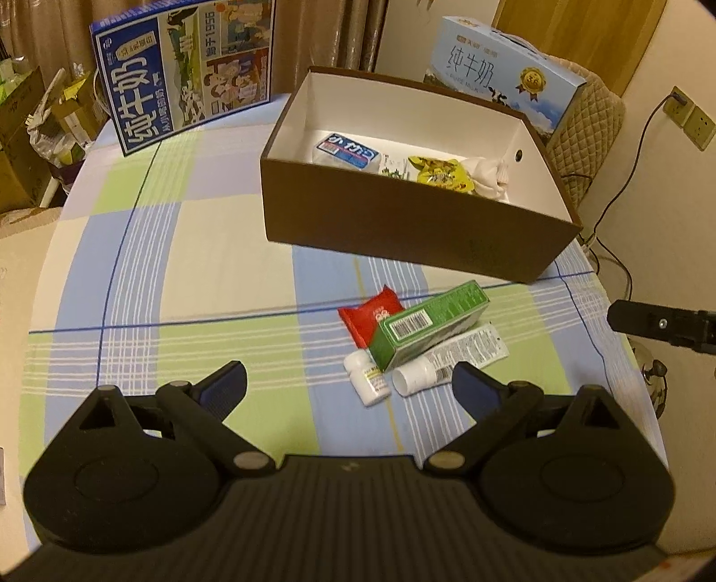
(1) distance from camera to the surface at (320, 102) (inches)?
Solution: around 17.8 inches
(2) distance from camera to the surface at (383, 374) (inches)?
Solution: around 12.2 inches
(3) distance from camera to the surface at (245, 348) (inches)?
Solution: around 11.9 inches
